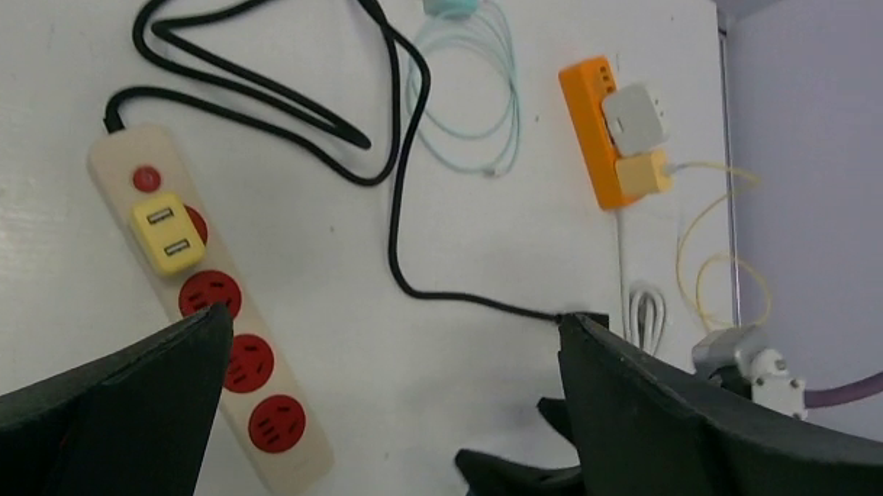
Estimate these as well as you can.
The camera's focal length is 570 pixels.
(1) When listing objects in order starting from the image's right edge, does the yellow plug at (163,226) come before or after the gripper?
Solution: After
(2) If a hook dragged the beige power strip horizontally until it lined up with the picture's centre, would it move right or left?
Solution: Right
